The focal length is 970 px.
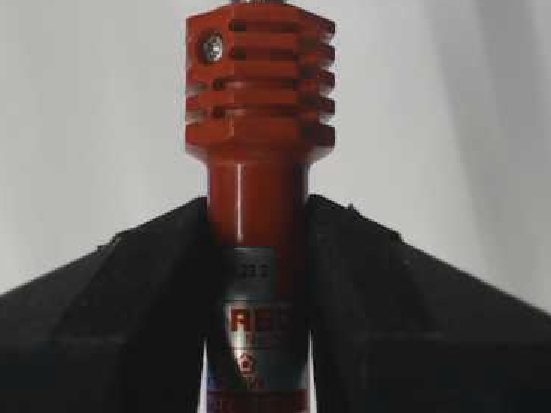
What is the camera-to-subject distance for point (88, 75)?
23.9 cm

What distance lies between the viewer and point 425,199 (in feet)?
0.796

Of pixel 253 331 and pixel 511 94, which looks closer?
pixel 253 331

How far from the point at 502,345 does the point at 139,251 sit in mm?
49

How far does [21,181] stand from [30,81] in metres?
0.025

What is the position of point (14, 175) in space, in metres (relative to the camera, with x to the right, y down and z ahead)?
(-0.066, -0.008, 0.243)

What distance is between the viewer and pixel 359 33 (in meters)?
0.238

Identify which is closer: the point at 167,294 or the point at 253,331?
the point at 167,294

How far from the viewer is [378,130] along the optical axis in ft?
0.789

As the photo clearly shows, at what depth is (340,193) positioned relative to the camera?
0.796 feet

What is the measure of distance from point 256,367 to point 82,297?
4.9 cm

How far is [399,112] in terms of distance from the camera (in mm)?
240

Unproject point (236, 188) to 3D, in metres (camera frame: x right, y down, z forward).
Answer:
(-0.006, -0.003, 0.148)

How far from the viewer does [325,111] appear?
15.3cm

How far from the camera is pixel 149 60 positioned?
0.783 feet

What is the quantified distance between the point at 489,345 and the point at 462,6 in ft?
0.548

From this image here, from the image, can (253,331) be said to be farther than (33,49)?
No

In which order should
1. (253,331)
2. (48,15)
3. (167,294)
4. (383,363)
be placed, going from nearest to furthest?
(383,363) → (167,294) → (253,331) → (48,15)

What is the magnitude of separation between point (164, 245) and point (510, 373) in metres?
0.052

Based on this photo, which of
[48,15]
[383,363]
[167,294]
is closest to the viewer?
[383,363]

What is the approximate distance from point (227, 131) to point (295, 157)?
0.039 feet

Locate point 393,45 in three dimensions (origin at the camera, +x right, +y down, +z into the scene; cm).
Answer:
(2.9, -4.0, 23.8)

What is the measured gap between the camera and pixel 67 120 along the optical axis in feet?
0.790
